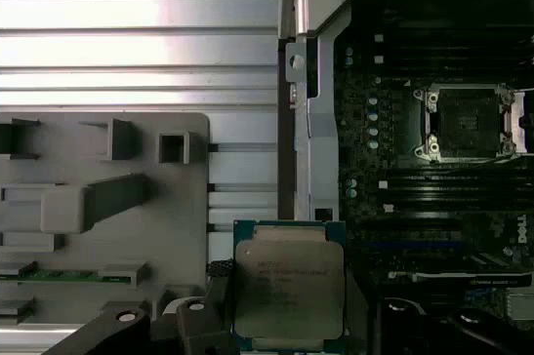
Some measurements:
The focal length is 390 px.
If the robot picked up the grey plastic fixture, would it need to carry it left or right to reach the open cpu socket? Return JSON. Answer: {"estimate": "right"}
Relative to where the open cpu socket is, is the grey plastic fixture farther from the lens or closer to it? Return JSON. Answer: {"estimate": "closer"}
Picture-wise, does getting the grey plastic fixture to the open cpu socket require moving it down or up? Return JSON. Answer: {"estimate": "up"}
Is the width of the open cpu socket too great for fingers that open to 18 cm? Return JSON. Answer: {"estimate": false}
